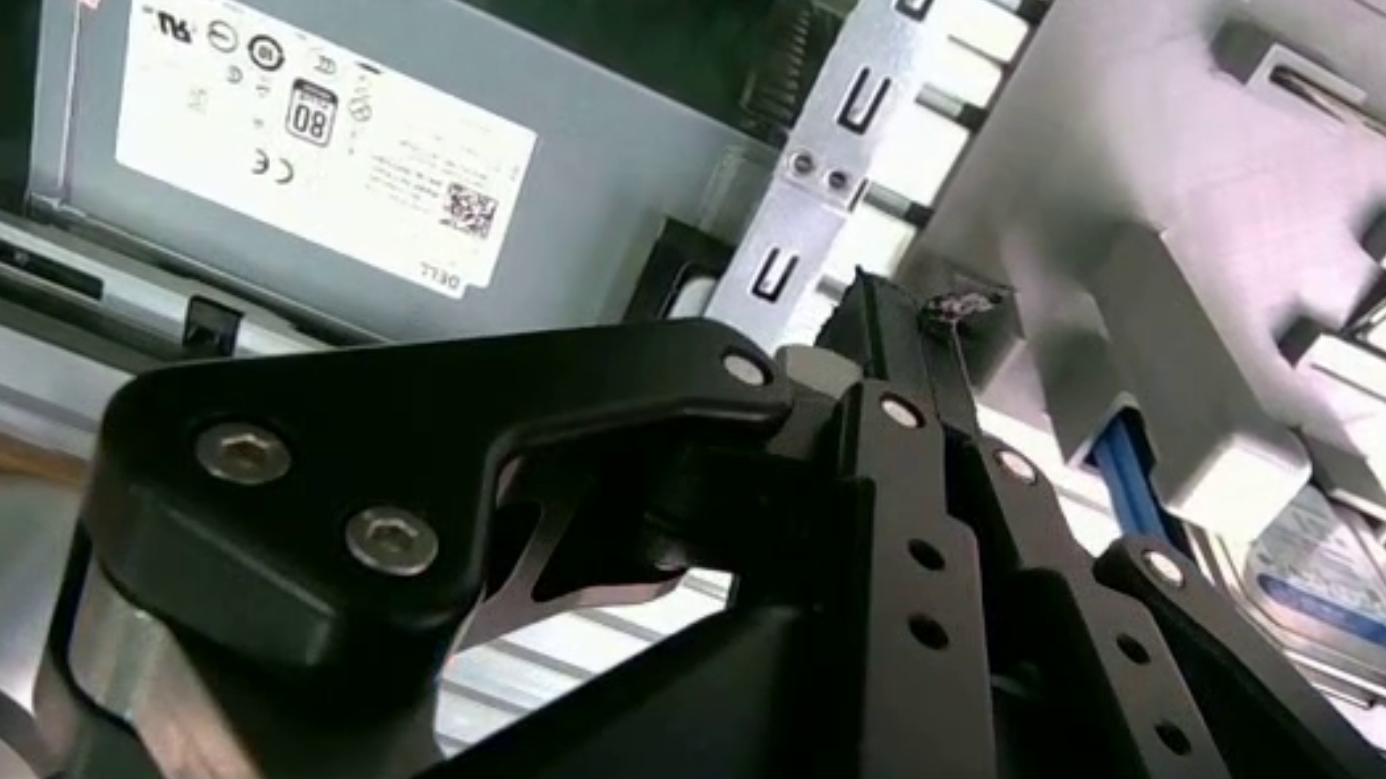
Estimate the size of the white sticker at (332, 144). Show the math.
True size ~ 7.7 cm
Opposite edges: (127, 61), (510, 217)
Size in pixels = sqrt((510 - 127)**2 + (217 - 61)**2) = 414 px
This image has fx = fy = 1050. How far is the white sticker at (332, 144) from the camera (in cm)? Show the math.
Depth = focal length * true size / size in pixels = 1050 * 7.7 / 414 = 19.5 cm
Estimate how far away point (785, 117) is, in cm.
22.2
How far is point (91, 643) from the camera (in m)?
0.078
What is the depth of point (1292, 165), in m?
0.356
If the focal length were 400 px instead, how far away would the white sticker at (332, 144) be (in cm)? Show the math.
Depth = focal length * true size / size in pixels = 400 * 7.7 / 414 = 7.4 cm
